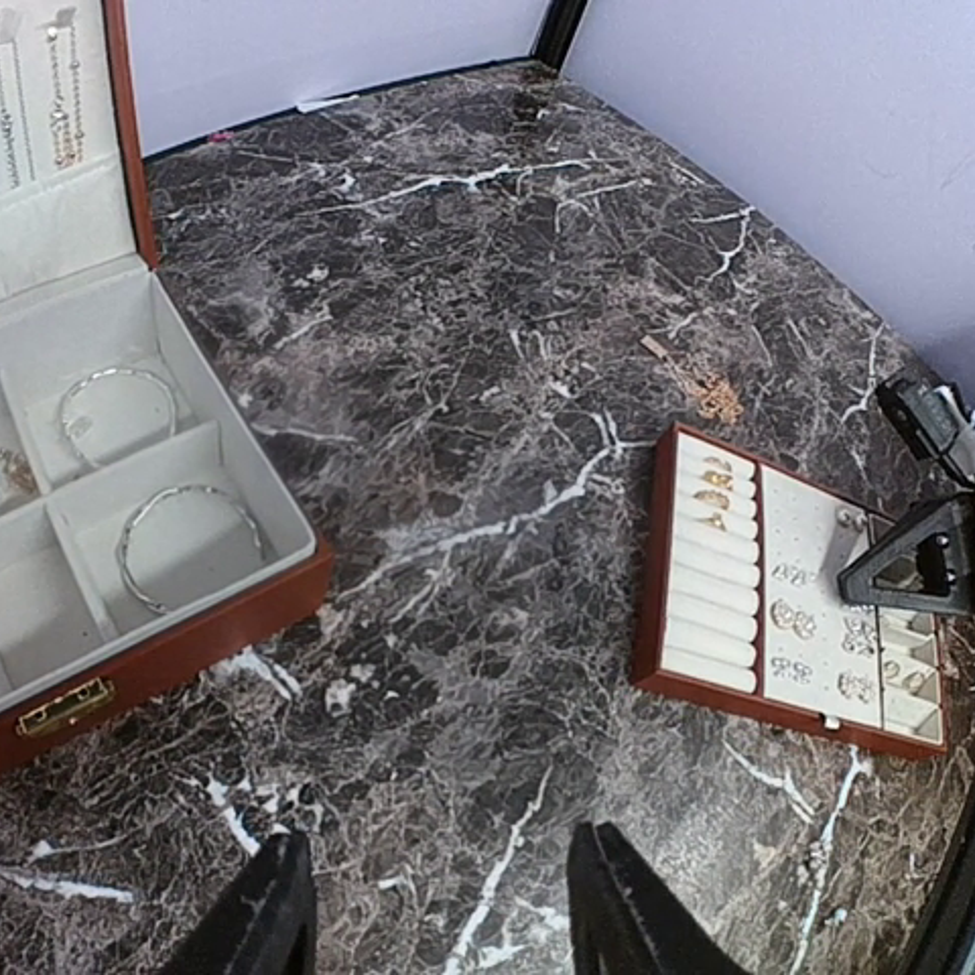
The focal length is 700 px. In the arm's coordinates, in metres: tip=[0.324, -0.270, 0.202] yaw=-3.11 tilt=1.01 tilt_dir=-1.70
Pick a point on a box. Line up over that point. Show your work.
Box: pixel (750, 634)
Going straight down, the gripper lands at: (328, 879)
Offset right in the picture ≈ 0.204 m
Offset up in the picture ≈ 0.108 m
Picture right, in the arm's axes = (cos(yaw), sin(yaw)) = (cos(-3.11), sin(-3.11)) = (-1.000, -0.032)
Picture up, in the arm's axes = (-sin(yaw), cos(yaw)) = (0.032, -1.000)
Move = offset right × picture right + offset up × picture up = 0.204 × (-1.000, -0.032) + 0.108 × (0.032, -1.000) = (-0.201, -0.115) m
Target = tip + move = (0.324, -0.270) + (-0.201, -0.115) = (0.123, -0.385) m
Distance to move = √((-0.201)² + (-0.115)²) = 0.232 m
Already lined up (within 0.02 m)? 0.232 ≥ 0.02, so no
